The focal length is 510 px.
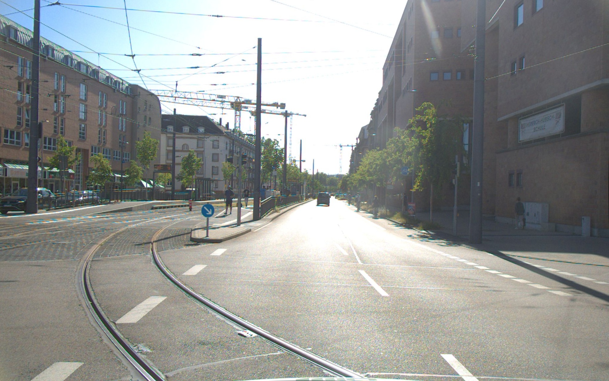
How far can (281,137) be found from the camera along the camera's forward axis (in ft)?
178

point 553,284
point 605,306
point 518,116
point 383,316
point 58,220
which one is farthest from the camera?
point 518,116

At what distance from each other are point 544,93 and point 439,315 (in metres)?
24.3

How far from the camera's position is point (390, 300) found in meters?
8.02

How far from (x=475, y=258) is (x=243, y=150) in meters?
12.9

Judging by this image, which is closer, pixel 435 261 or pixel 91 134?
pixel 435 261

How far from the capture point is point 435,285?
971 cm

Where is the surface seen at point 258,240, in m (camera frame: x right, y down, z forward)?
(-1.81, 1.80, 18.24)

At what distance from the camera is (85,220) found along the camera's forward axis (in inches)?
1122

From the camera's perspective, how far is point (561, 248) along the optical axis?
59.5 feet

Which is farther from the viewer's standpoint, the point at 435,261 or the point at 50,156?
the point at 50,156

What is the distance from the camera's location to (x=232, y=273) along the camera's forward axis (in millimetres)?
10533

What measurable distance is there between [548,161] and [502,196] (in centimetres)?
642

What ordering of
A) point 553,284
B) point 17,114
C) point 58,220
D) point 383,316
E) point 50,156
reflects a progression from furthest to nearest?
point 50,156, point 17,114, point 58,220, point 553,284, point 383,316

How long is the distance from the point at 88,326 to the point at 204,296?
214 centimetres

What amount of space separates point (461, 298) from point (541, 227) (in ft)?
69.2

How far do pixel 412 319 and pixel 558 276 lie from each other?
6415 mm

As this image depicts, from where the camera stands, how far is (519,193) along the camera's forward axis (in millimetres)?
30749

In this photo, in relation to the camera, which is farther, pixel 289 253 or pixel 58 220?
pixel 58 220

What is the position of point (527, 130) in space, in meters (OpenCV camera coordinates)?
(12.86, -3.18, 30.29)

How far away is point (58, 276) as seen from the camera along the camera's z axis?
9665mm

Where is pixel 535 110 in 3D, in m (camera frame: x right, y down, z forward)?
(12.81, -4.18, 29.02)

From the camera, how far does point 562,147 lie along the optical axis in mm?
25780
